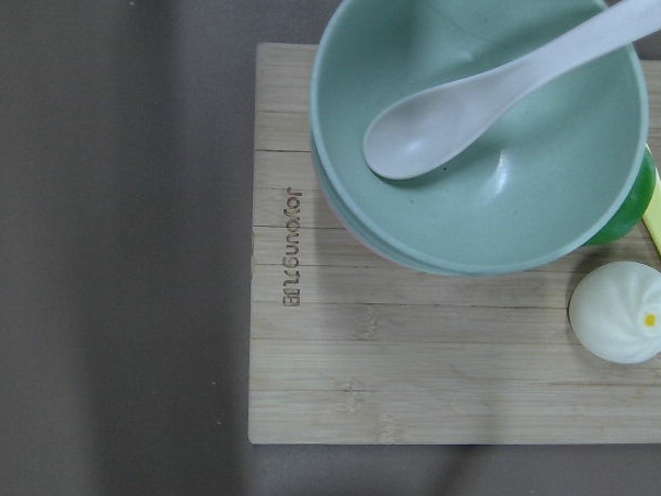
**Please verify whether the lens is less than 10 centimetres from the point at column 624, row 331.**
No

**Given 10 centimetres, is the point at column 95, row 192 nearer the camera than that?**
No

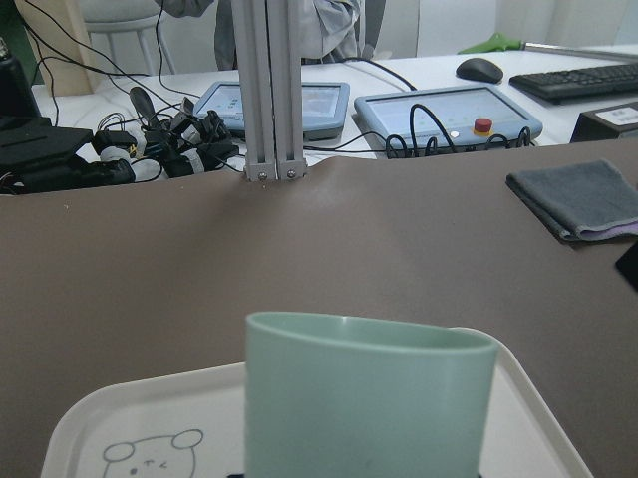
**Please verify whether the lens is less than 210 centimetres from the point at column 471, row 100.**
Yes

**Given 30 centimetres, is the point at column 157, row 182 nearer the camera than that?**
No

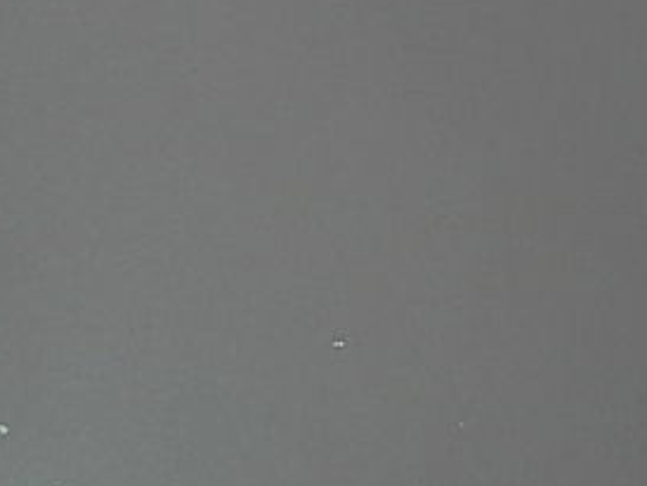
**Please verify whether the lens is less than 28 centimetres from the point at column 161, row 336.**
No

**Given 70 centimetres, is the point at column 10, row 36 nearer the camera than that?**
Yes

